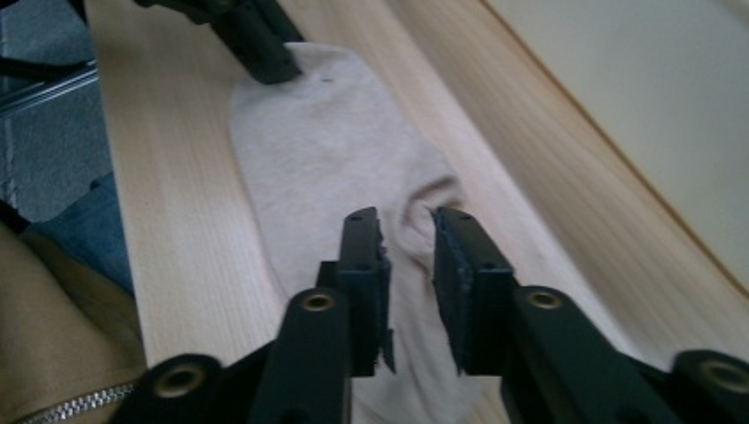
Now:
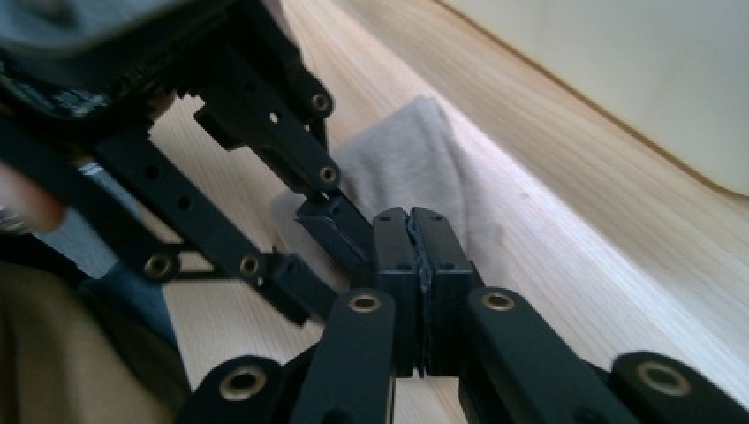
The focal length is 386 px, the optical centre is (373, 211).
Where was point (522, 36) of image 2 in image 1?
[572, 72]
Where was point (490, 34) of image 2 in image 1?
[535, 57]
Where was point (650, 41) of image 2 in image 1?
[726, 133]
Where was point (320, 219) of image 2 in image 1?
moved
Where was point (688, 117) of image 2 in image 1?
[740, 220]
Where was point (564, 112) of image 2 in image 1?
[599, 168]
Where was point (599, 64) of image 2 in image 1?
[654, 133]
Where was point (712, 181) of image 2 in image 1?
[744, 286]
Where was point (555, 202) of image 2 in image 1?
[571, 271]
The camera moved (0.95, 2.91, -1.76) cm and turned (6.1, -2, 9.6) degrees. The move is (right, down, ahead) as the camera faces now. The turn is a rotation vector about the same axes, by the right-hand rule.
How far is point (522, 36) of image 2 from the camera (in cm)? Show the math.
Match in image 1: (572, 72)
Lens distortion: small
Without the rotation = (572, 72) rotated by (-6.1, 2, -9.6) degrees = (559, 83)
Shift in y = 83 − 36 = 47 px
Pixels from centre = 83 − 211 = -128 px
Depth = (focal length × move down − pixels from centre × move ahead) / shift = (386 × 2.91 − (-128) × (-1.76)) / 47 = (1123.26 − 225.28) / 47 = 897.98 / 47 = 19.1 cm
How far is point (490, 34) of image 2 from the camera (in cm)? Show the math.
Match in image 1: (535, 57)
Lens distortion: small
Without the rotation = (535, 57) rotated by (-6.1, 2, -9.6) degrees = (520, 76)
Shift in y = 76 − 34 = 42 px
Pixels from centre = 76 − 211 = -135 px
Depth = (focal length × move down − pixels from centre × move ahead) / shift = (386 × 2.91 − (-135) × (-1.76)) / 42 = (1123.26 − 237.6) / 42 = 885.66 / 42 = 21.1 cm
